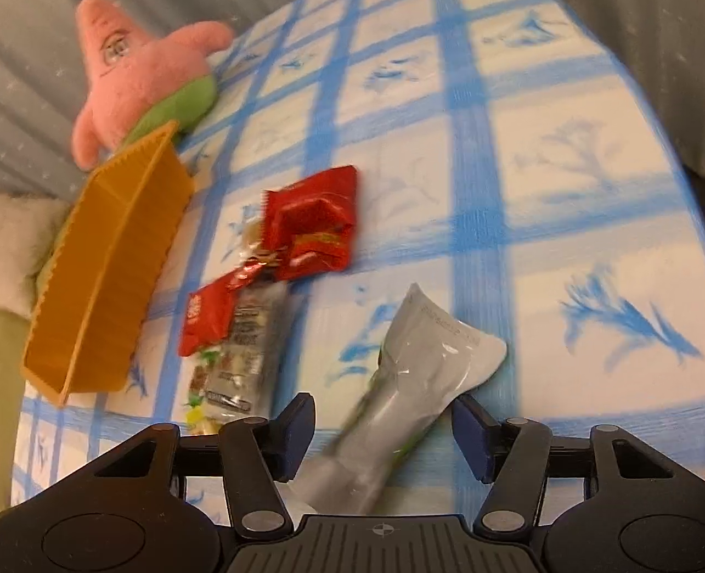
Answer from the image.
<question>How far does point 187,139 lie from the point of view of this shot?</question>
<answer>approximately 46.6 centimetres</answer>
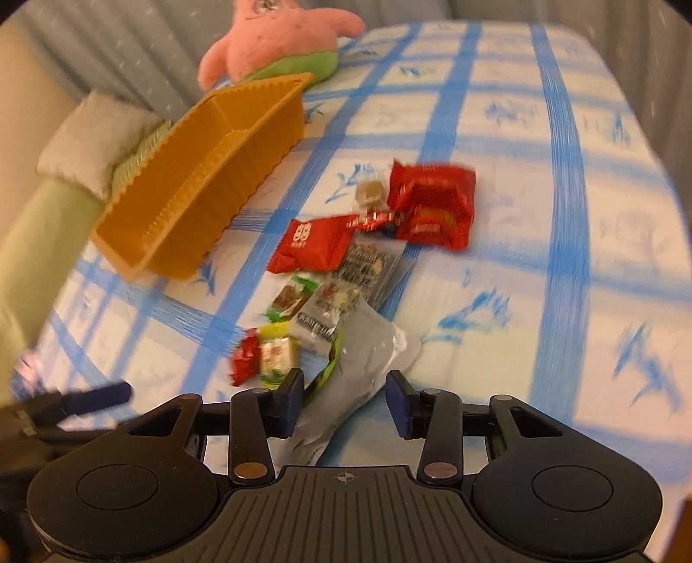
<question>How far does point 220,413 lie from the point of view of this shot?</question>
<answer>approximately 8.6 centimetres</answer>
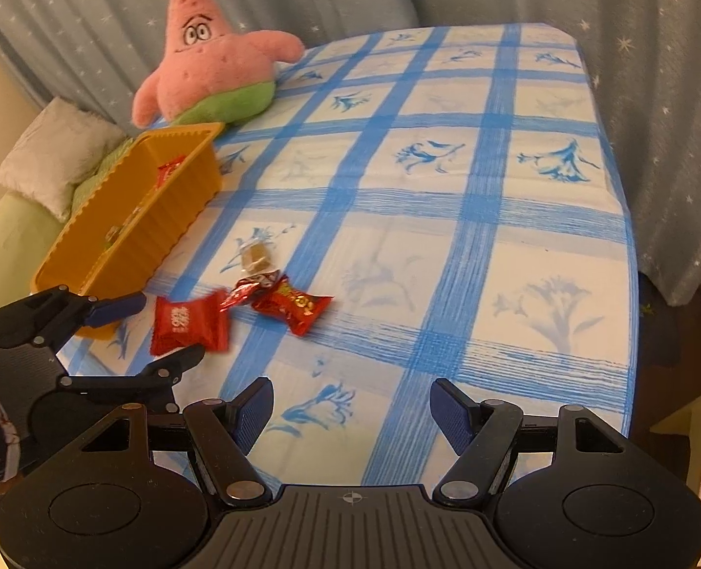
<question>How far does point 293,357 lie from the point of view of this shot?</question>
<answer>approximately 22.6 centimetres</answer>
